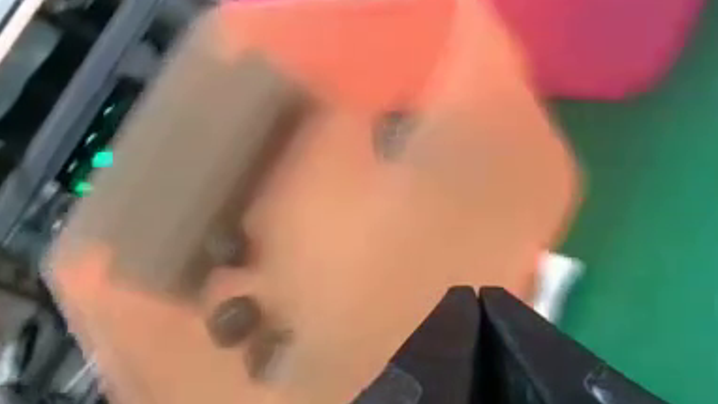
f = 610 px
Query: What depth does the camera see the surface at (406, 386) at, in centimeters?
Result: It's roughly 6.9cm from the lens.
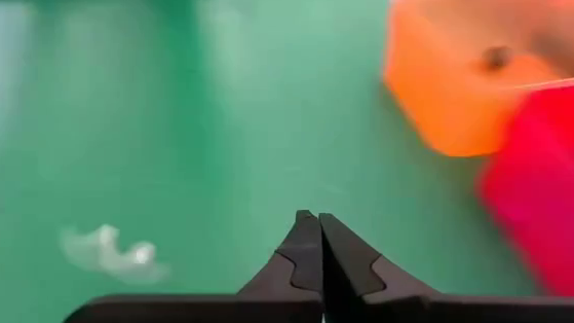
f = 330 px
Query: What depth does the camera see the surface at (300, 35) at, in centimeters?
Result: It's roughly 33.5cm from the lens.
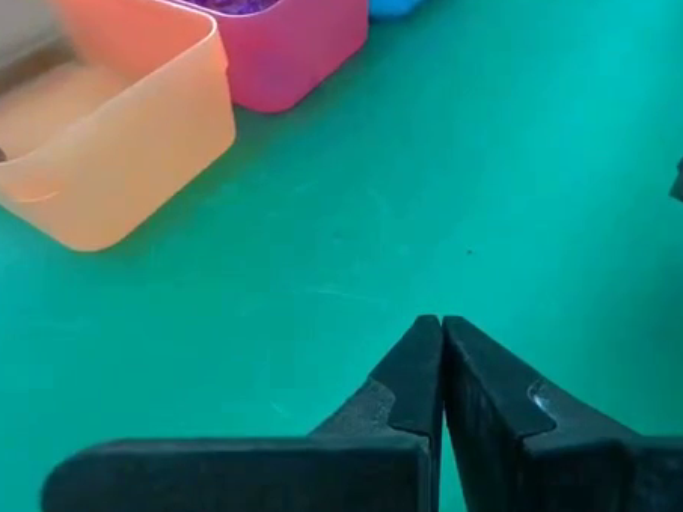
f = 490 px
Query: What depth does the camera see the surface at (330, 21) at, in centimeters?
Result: It's roughly 33.8cm from the lens.
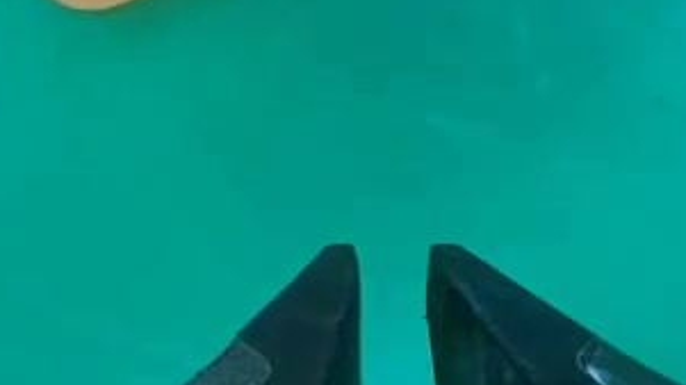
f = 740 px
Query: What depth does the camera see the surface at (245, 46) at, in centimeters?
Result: It's roughly 26.7cm from the lens.
